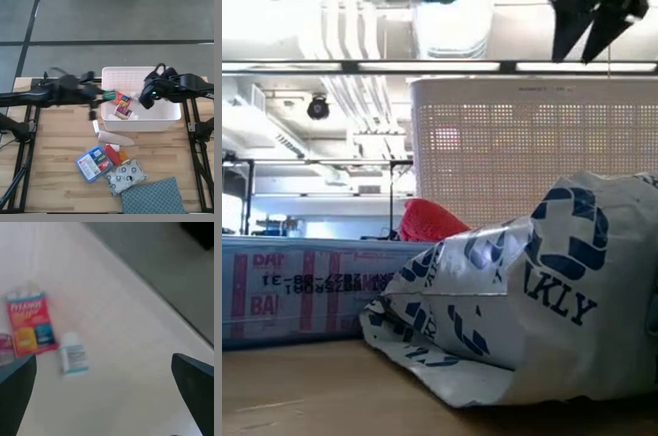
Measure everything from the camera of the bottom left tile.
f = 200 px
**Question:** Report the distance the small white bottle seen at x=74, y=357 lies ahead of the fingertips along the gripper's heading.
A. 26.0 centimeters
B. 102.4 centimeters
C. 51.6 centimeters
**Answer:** A

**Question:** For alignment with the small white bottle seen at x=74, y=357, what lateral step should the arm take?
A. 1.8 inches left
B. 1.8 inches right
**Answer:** A

